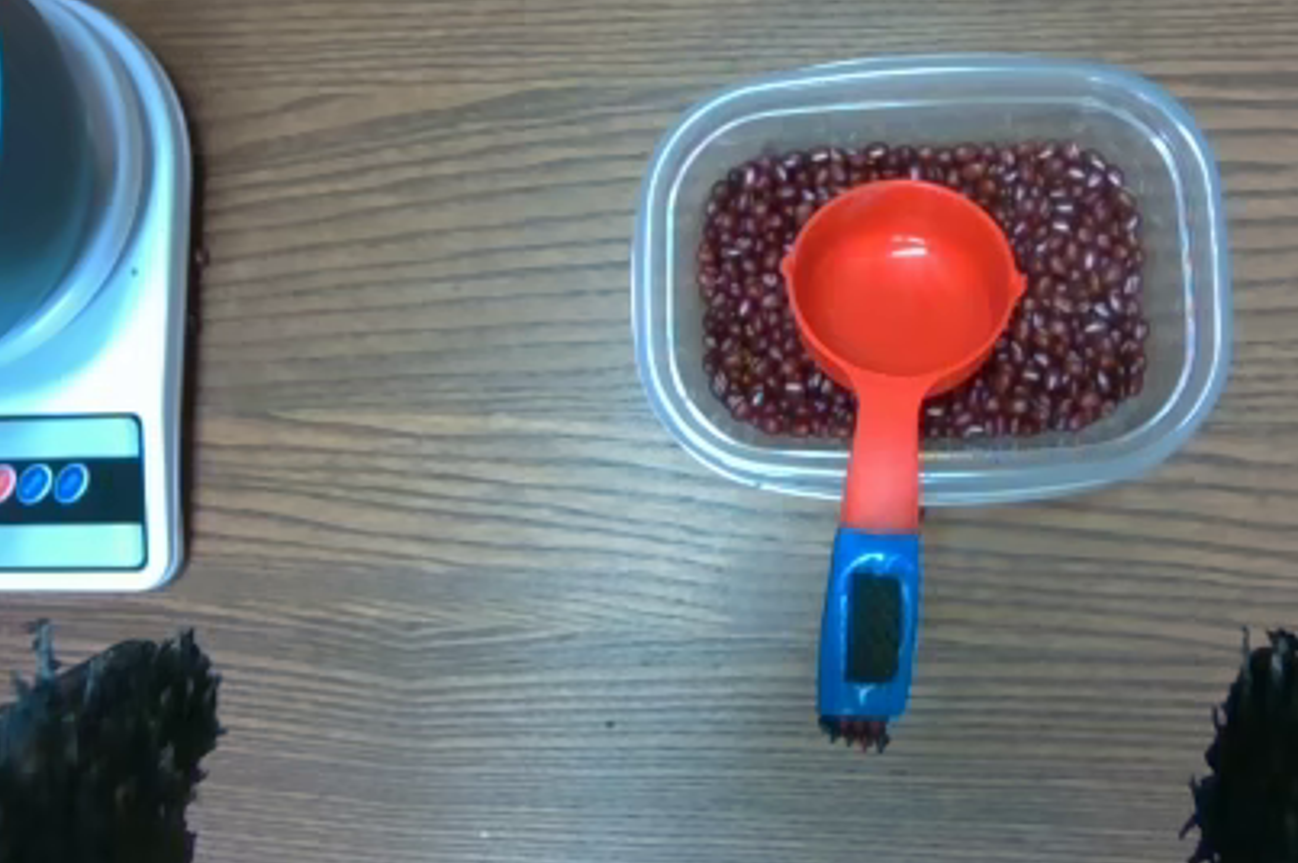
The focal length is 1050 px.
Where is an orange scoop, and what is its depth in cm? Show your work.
Position in the image: (900, 268)
Edges: (794, 311), (958, 385)
Size in pixels = √((958 − 794)² + (385 − 311)²) = 180 px
Actual size ≈ 5.3 cm
Distance = focal length × actual size / size in pixels = 1050 × 5.3 / 180 = 30.9 cm
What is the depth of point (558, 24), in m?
0.385
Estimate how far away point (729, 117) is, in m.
0.297
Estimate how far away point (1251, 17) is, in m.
0.355
